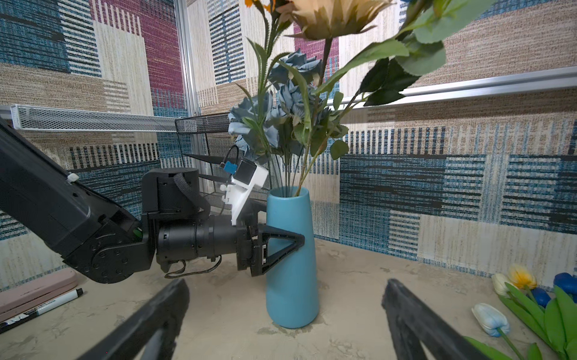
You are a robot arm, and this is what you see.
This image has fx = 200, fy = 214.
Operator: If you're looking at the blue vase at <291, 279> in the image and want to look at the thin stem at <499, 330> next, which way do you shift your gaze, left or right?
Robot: right
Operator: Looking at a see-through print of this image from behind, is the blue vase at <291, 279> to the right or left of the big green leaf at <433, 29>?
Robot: right
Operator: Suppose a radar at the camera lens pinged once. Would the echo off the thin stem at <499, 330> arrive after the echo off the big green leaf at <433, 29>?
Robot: yes
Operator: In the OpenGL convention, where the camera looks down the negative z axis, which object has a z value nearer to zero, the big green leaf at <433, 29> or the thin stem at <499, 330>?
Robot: the big green leaf
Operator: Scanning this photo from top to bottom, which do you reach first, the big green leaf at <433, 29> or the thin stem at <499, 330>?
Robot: the big green leaf
